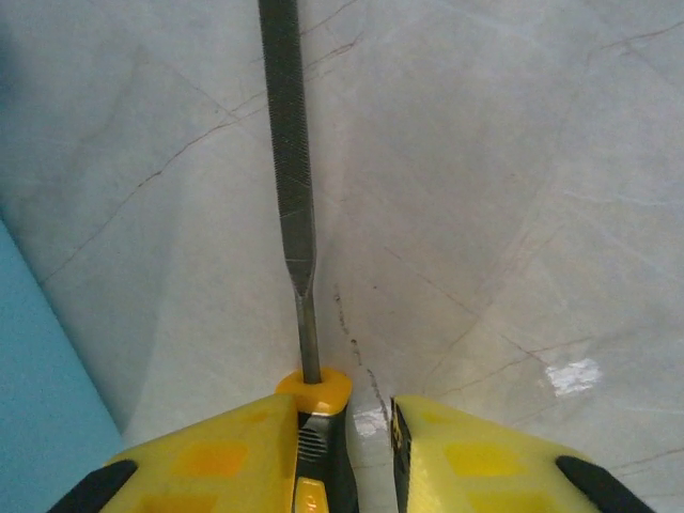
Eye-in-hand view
The distance from the camera to the grey blade at pixel (286,128) comes out to 8.8 cm.
The distance from the camera to the spot at (242,248) comes out to 9.7 cm.
The distance from the camera to the yellow-black handle at pixel (317,429) comes out to 8.9 cm.
The distance from the camera to the spot at (191,439) comes out to 7.0 cm.
The distance from the camera to the spot at (52,421) comes out to 9.7 cm.
